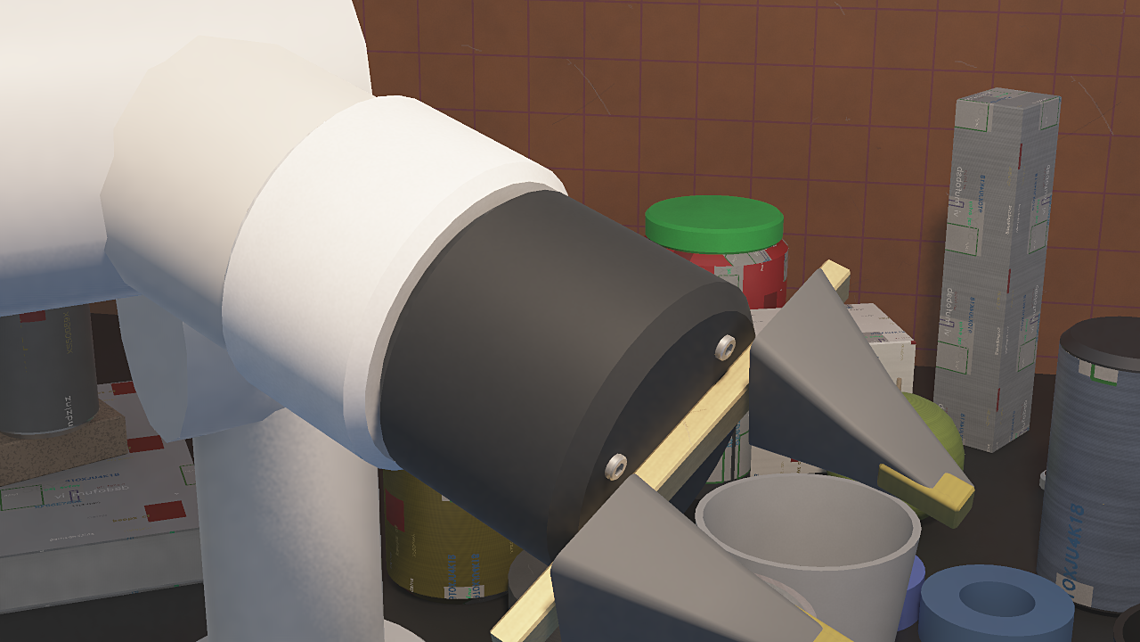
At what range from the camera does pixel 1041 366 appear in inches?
44.69

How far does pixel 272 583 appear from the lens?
57.4cm

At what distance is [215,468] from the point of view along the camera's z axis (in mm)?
568

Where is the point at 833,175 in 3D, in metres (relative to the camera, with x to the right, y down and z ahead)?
(0.178, -0.098, 1.120)

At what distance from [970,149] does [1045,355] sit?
0.304 metres

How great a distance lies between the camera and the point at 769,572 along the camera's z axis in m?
0.591

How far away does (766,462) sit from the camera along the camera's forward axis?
87.7 centimetres

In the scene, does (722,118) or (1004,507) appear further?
(722,118)

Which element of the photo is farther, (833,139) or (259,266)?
(833,139)

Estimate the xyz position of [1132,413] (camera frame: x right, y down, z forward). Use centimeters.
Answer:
(23.9, 3.9, 70.3)

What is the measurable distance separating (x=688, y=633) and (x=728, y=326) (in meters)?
0.060

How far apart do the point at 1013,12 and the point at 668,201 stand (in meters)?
0.274

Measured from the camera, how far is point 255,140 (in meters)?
0.336

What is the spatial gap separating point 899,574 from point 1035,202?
0.345 m

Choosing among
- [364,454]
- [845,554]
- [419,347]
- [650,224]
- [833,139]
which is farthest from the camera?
[833,139]

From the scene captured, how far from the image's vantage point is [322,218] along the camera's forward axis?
0.320 metres

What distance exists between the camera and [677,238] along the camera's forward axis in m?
0.928

